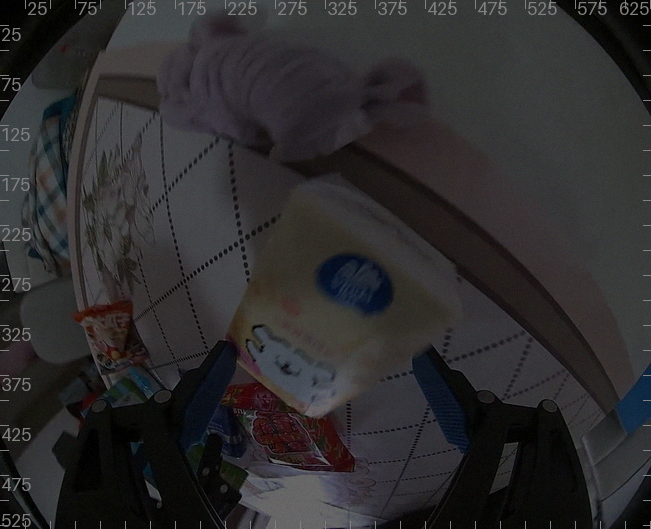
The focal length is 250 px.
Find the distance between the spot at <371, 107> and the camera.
0.090 m
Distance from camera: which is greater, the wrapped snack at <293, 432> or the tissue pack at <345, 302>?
the wrapped snack
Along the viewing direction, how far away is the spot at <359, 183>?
0.108 m
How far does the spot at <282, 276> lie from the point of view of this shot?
0.084 m
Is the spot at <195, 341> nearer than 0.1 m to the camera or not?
no
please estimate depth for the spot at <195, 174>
0.129 m
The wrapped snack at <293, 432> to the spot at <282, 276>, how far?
0.130 m
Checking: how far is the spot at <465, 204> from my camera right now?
0.098 m
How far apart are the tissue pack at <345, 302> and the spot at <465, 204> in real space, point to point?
0.073 m
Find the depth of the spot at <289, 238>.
0.079 m
